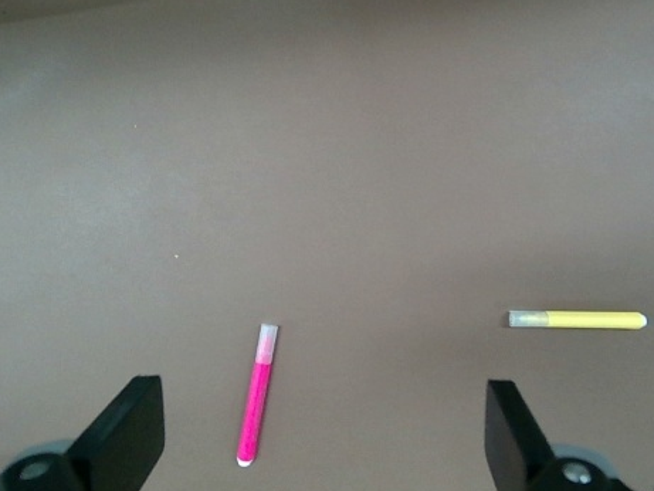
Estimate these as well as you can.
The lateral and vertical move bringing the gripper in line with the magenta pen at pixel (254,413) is 9cm to the left and 19cm down.
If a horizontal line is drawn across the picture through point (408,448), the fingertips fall above it.
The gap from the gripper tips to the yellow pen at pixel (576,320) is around 44cm.
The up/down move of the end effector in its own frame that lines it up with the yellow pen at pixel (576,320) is 11cm down.
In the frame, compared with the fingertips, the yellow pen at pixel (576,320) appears higher.
